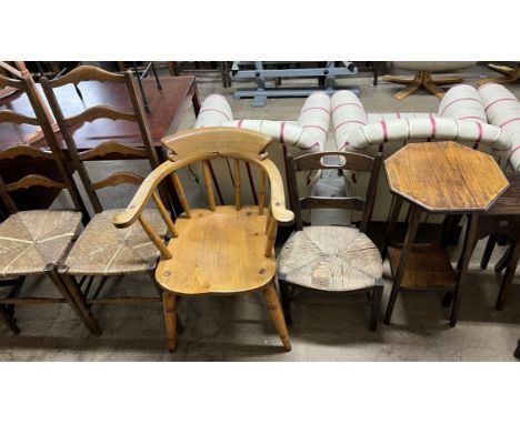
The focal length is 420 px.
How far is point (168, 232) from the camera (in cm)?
162.1
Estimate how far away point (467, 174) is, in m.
1.321
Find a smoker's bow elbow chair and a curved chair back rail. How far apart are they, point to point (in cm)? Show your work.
Smoker's bow elbow chair: at (216, 228), depth ≈ 159.4 cm
Curved chair back rail: at (202, 154), depth ≈ 151.4 cm
Difference across the image ≈ 27.1 cm
Depth difference = 159.4 − 151.4 = 8.0 cm
Distance = √(difference across the image² + depth difference²) = √(27.1² + 8.0²) = 28.3 cm
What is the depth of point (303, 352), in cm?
161.0
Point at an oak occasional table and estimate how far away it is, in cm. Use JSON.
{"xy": [438, 195], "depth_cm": 125.6}
